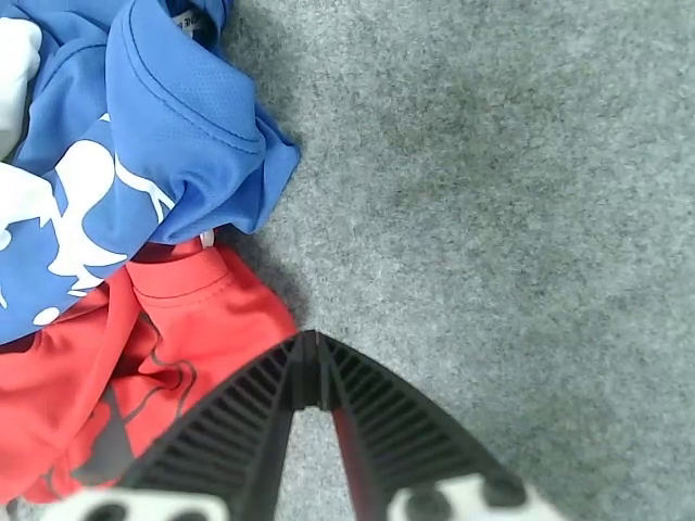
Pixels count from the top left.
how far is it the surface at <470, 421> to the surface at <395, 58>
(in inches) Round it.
7 in
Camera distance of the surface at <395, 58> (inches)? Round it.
9 in
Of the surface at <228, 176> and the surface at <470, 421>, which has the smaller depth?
The surface at <228, 176>
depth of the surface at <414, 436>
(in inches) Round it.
4 in
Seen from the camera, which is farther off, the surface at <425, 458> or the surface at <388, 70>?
The surface at <388, 70>
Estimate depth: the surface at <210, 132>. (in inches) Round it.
7 in
